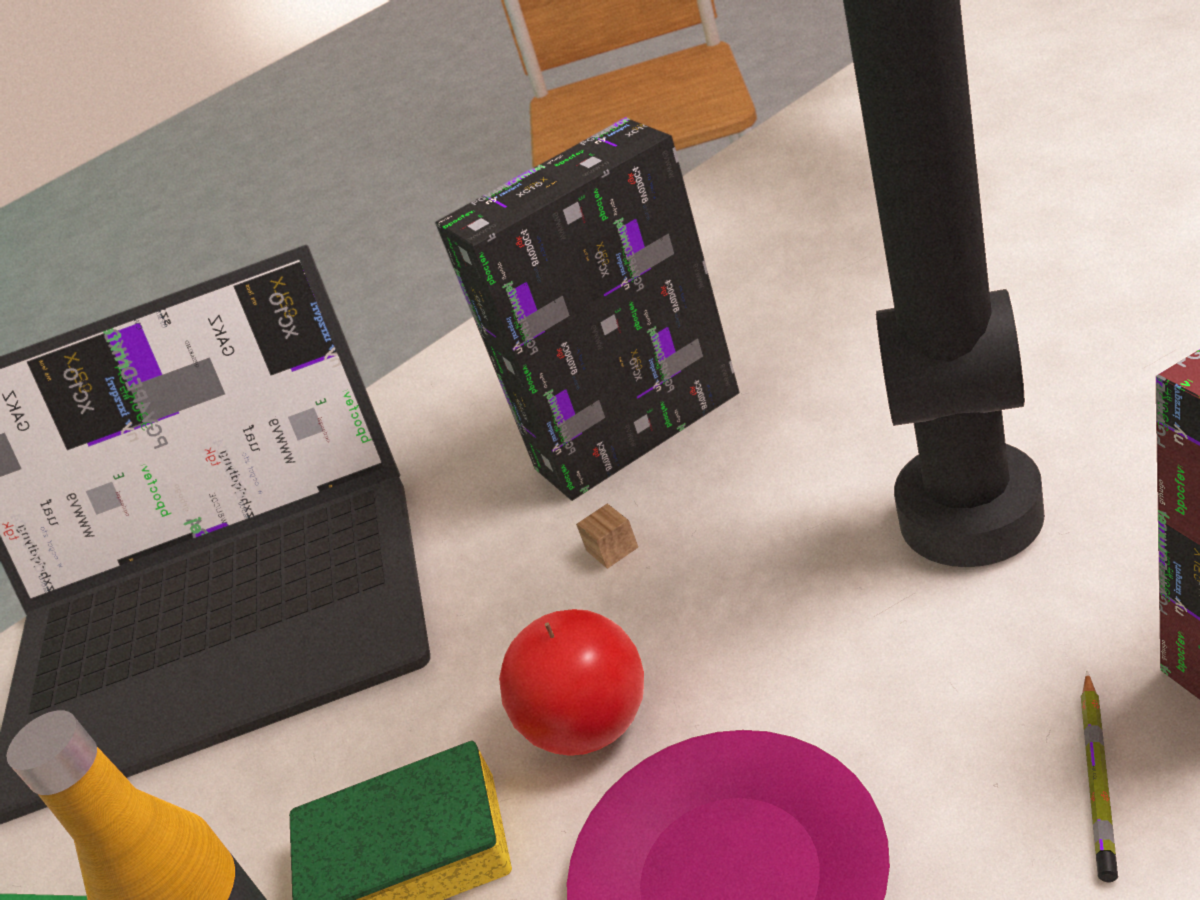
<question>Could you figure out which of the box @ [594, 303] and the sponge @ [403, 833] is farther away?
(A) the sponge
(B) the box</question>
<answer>B</answer>
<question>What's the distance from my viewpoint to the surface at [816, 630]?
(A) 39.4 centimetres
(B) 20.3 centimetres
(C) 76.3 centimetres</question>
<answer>C</answer>
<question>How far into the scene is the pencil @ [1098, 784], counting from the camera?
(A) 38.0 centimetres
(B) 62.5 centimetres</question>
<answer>B</answer>
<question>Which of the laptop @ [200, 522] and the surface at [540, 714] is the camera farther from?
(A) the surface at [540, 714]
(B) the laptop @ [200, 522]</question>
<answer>B</answer>
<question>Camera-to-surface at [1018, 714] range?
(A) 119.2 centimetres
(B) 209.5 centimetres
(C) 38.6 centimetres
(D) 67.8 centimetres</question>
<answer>D</answer>
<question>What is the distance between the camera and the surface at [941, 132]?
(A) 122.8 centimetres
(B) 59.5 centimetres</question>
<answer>B</answer>
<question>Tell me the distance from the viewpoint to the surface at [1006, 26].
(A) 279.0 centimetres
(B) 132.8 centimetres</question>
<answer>B</answer>
